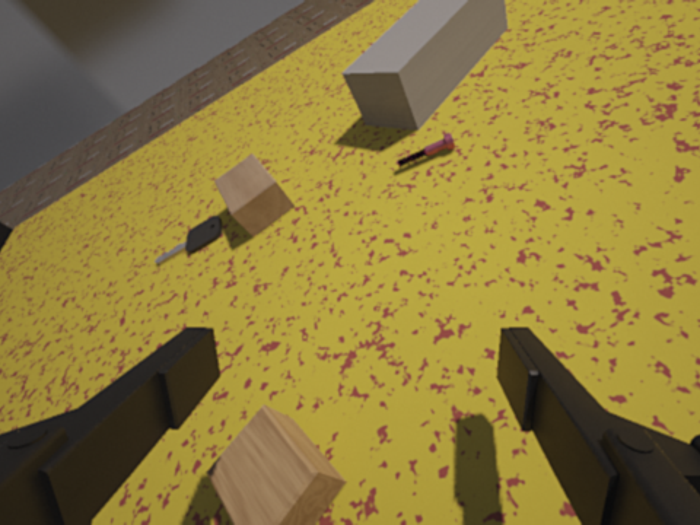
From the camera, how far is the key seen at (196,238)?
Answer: 26.6 cm
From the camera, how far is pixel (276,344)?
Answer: 17.5 cm
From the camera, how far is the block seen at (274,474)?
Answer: 11.4 cm
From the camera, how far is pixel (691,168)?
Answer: 13.1 cm
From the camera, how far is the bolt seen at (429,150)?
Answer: 20.4 cm
